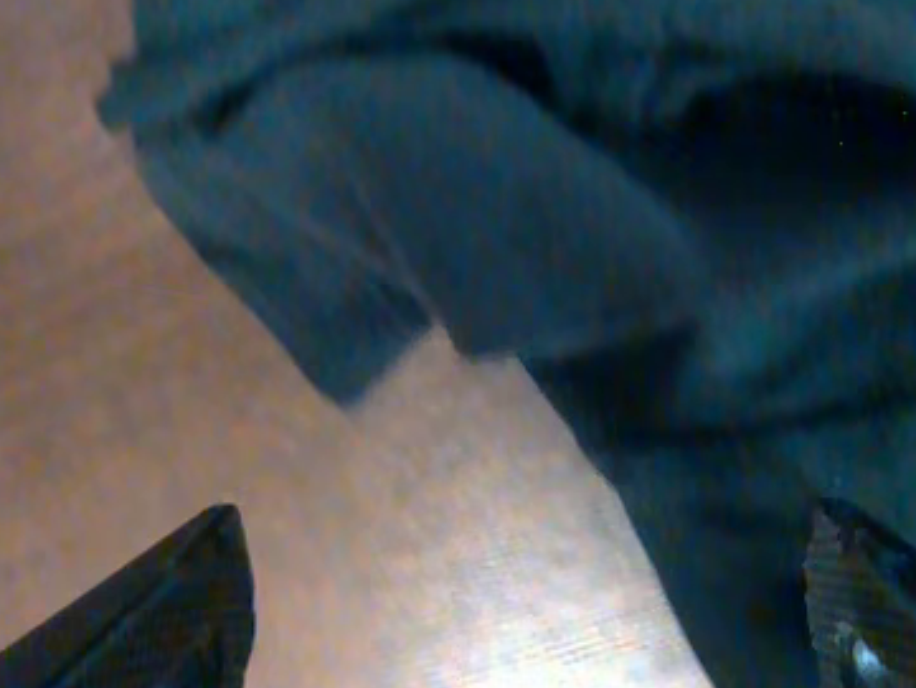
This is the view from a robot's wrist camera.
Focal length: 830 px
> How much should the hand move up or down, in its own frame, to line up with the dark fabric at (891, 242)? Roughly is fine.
up 2 cm
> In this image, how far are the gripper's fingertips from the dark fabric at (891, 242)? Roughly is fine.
~7 cm
